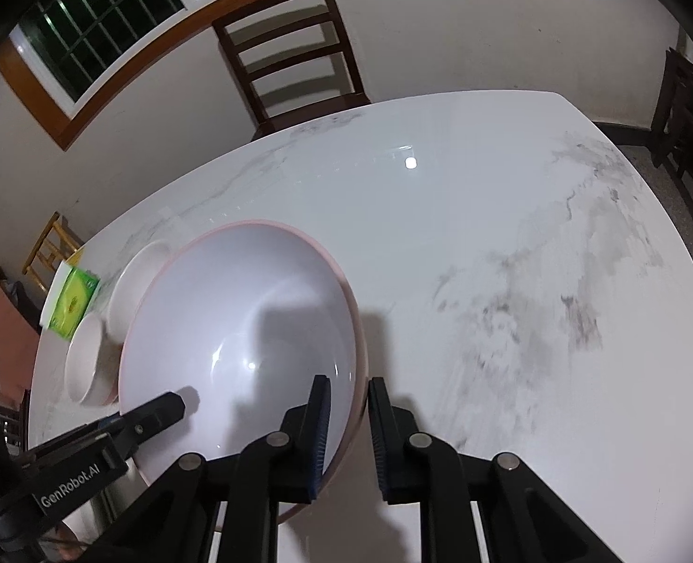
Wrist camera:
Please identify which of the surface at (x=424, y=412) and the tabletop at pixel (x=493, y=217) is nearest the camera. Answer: surface at (x=424, y=412)
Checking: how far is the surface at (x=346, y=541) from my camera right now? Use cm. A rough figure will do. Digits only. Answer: 14
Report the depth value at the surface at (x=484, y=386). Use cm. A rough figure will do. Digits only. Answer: 17
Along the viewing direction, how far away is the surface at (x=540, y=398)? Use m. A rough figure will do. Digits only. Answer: 0.15
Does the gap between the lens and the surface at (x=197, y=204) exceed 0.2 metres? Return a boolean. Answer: True
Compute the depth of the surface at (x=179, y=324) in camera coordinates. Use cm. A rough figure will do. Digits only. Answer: 17
